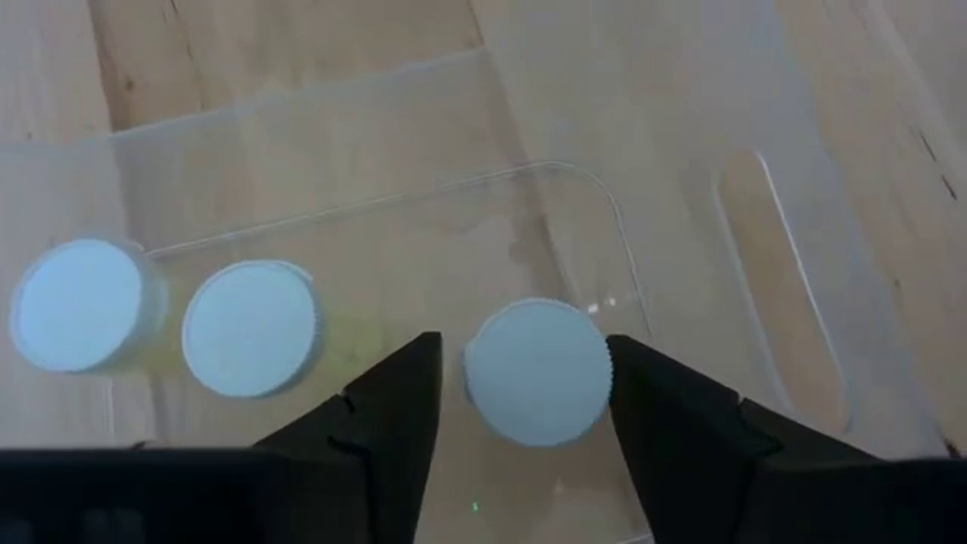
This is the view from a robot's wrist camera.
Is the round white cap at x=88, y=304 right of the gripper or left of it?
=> Left
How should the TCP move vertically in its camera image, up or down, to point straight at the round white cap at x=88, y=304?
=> Up
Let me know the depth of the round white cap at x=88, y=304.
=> 9.4 cm
